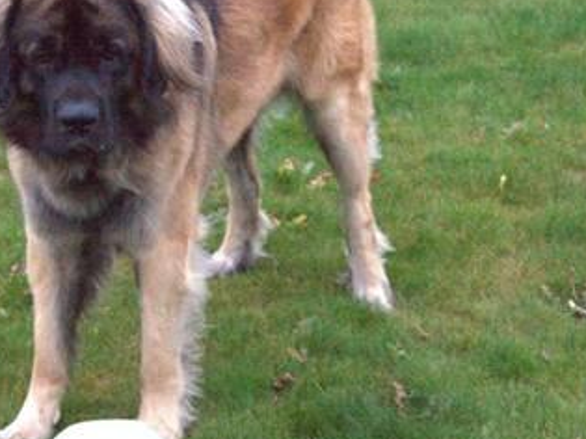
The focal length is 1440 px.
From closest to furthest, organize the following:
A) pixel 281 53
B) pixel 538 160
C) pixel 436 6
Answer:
pixel 281 53, pixel 538 160, pixel 436 6

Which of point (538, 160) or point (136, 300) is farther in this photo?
point (538, 160)

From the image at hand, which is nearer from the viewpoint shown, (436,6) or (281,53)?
(281,53)

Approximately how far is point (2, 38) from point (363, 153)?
2.14 m

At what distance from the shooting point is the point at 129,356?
219 inches

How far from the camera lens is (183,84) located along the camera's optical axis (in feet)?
15.5

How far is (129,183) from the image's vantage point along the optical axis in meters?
4.69

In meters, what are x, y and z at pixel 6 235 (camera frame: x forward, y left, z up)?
(6.48, 1.30, -0.07)

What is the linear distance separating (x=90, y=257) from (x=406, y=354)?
4.22 feet

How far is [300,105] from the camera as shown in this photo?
616cm

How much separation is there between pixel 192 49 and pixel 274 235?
2.15 m

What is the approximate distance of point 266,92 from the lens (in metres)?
5.74

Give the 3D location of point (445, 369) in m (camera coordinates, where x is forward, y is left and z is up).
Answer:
(5.36, -0.56, -0.55)

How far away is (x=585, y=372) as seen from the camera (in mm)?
5347

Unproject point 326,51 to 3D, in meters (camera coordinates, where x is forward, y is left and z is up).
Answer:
(6.05, -0.14, 0.71)

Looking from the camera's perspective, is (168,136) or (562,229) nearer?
(168,136)

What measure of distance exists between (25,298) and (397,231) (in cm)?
179

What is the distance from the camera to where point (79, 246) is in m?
4.92

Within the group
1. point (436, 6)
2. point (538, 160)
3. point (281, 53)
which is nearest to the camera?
point (281, 53)

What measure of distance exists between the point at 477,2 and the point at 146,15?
18.8 ft

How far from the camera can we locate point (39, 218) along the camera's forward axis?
4807 millimetres

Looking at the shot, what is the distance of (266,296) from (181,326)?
3.80 ft

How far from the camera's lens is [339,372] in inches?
211
